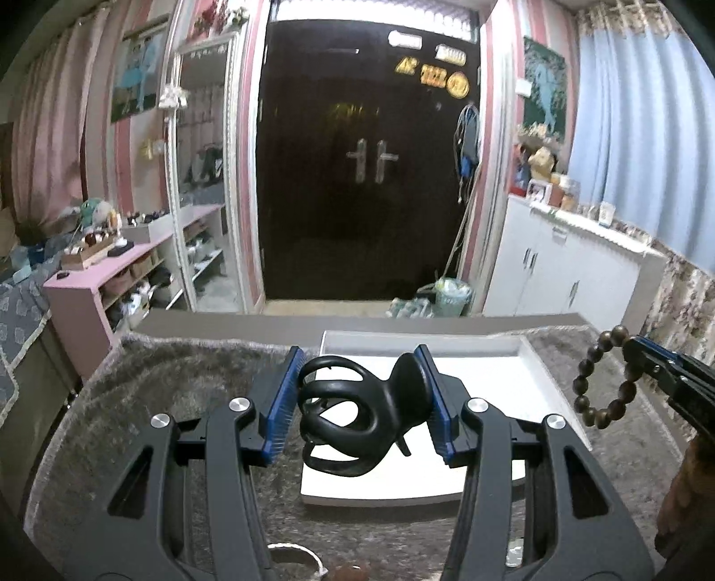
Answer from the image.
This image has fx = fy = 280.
Looking at the spot at pixel 379,478 and the grey shaggy mat seen at 178,380, the one further back is the grey shaggy mat seen at 178,380.
The direct distance between the spot at pixel 362,287 and the grey shaggy mat seen at 178,380 works out to 68 inches.
Of the two, the spot at pixel 410,336 and the spot at pixel 557,230, the farther is the spot at pixel 557,230.
Relative to the white tray seen at 527,357, the spot at pixel 248,183 is further back by 44 inches.
